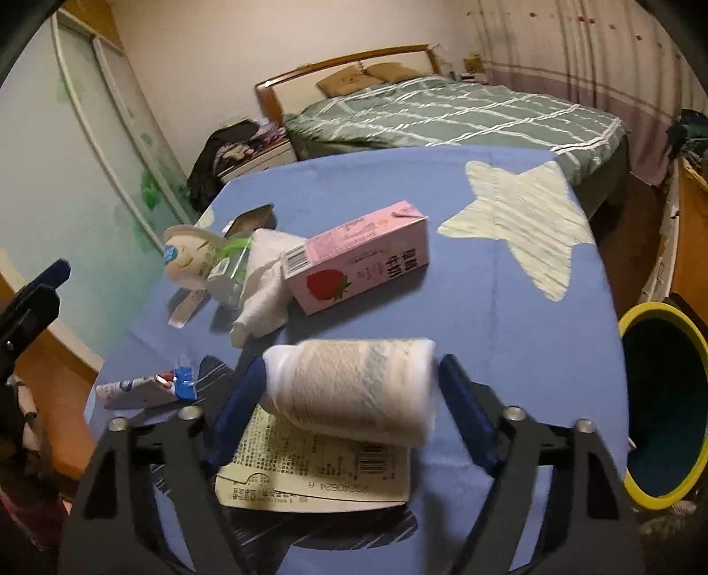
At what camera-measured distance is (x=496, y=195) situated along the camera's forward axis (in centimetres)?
27.3

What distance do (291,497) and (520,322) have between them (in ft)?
0.628

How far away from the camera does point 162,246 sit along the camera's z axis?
0.891 m

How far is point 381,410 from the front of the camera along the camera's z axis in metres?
0.098

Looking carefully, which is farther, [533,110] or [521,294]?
[533,110]

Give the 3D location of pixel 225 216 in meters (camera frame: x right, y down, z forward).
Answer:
(-0.232, -0.135, 0.451)

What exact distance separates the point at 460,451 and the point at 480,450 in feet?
0.294

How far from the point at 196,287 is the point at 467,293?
0.297 m

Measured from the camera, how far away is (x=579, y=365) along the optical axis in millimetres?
136

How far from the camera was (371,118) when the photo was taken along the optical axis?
1337 millimetres

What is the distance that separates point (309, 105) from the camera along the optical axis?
77.03 inches

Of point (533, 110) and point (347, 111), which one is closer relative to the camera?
point (533, 110)

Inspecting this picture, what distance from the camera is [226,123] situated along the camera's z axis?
1.780 metres

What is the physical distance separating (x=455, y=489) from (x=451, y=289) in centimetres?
15.2

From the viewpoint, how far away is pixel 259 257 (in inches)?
9.27

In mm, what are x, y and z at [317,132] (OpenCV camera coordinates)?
(-207, -964, 1462)

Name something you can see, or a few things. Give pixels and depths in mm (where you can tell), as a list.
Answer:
- white drink can (350,392): 103 mm
- yellow-rimmed dark bin (664,407)
- flat cream box (314,469): 121 mm

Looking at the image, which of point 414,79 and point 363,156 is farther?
point 414,79
